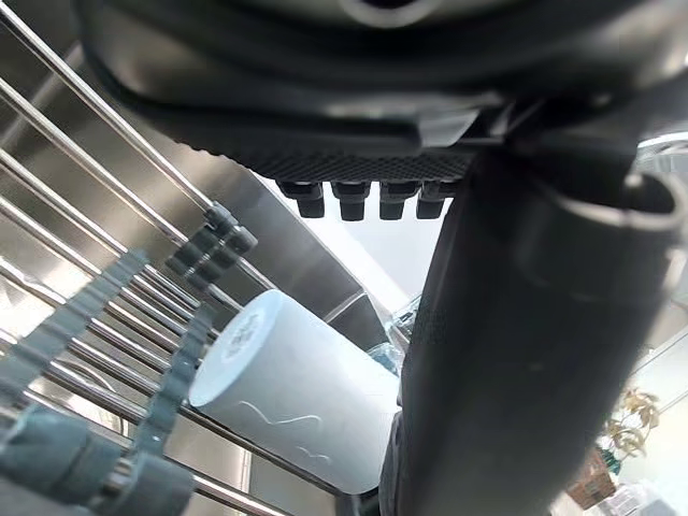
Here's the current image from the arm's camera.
Q: Depth reading at the point at (x=101, y=500)?
A: That's 136 mm.
Q: nearer the camera? the point at (x=302, y=353) or the point at (x=393, y=140)
A: The point at (x=393, y=140), I think.
Q: depth of the point at (x=140, y=478)
A: Around 144 mm.
Q: How far does the camera sit from the point at (x=449, y=475)?
A: The camera is 68 mm from the point at (x=449, y=475).
Q: distance camera the point at (x=9, y=350)
A: Somewhere near 122 mm.
Q: The point at (x=264, y=392): more than 300 mm from the lens or not?
A: nope
Q: What is the Euclidean distance between the point at (x=393, y=140) and the point at (x=101, y=500)?
A: Roughly 189 mm.
